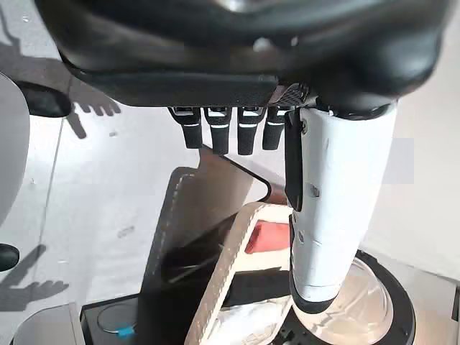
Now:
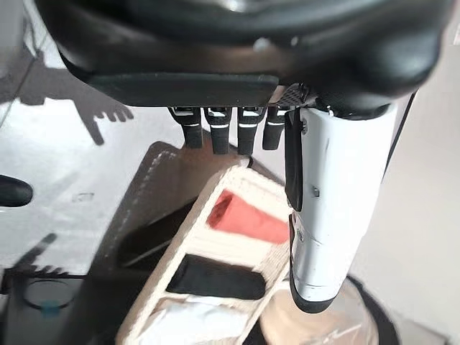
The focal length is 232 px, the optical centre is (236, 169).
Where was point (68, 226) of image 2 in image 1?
[116, 258]
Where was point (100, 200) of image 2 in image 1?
[138, 230]
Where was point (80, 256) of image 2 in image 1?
[133, 279]
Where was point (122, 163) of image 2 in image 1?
[150, 194]
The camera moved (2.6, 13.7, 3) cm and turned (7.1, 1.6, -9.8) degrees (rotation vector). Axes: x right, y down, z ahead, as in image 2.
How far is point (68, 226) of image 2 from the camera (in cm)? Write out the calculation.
Match in image 1: (116, 258)
Lens distortion: small
Without the rotation = (116, 258) rotated by (-7.1, -1.6, 9.8) degrees = (84, 270)
Parallax in y = 270 - 226 = 44 px
Pixels from centre = 270 - 169 = 101 px
Depth = (focal length × move down - pixels from centre × move ahead) / parallax = (232 × 13.7 - 101 × 3) / 44 = (3178.4 - 303) / 44 = 2875.4 / 44 = 65.4 cm
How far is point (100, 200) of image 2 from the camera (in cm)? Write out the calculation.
Match in image 1: (138, 230)
Lens distortion: small
Without the rotation = (138, 230) rotated by (-7.1, -1.6, 9.8) degrees = (114, 243)
Parallax in y = 243 - 200 = 43 px
Pixels from centre = 243 - 169 = 74 px
Depth = (focal length × move down - pixels from centre × move ahead) / parallax = (232 × 13.7 - 74 × 3) / 43 = (3178.4 - 222) / 43 = 2956.4 / 43 = 68.8 cm
